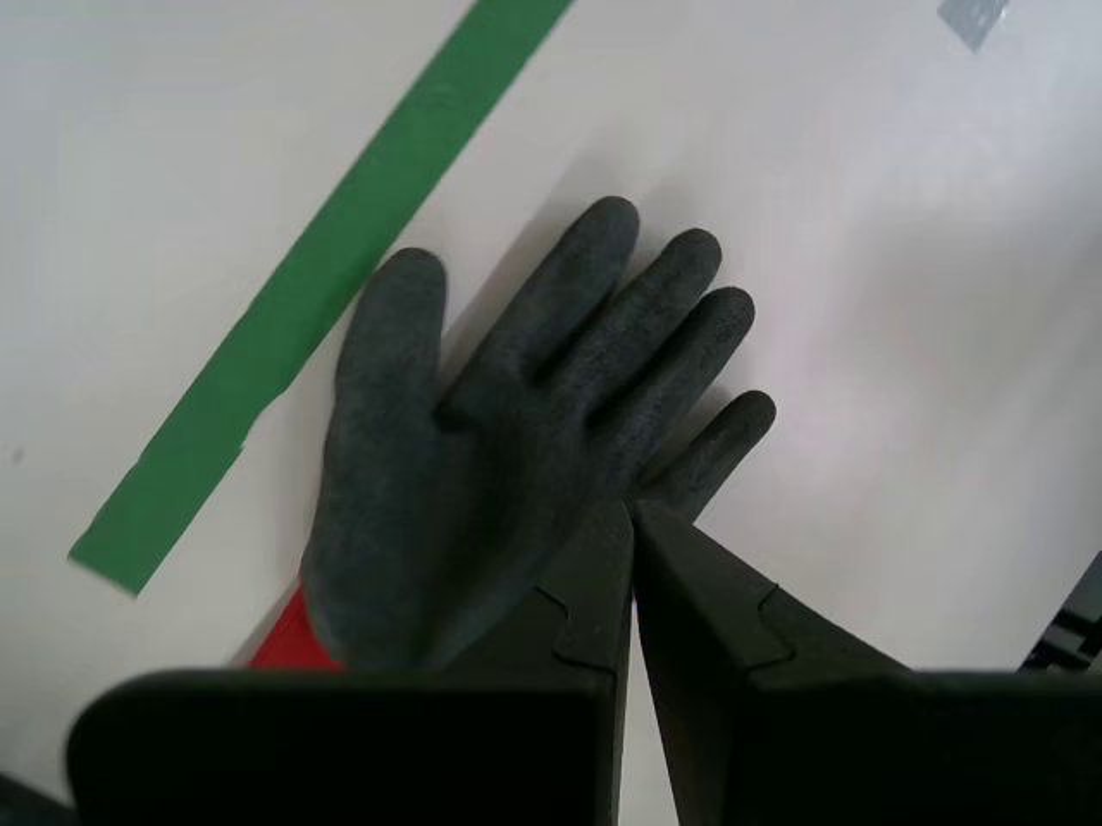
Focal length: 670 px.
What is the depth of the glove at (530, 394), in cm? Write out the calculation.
Real size ≈ 14.8 cm
Edges: (314, 521), (702, 295)
Size in pixels = √((702 - 314)² + (521 - 295)²) = 449 px
Distance from the camera = focal length × real size / size in pixels = 670 × 14.8 / 449 = 22.1 cm
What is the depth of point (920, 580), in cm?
28.2
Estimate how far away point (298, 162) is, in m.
0.220
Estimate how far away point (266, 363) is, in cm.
22.6
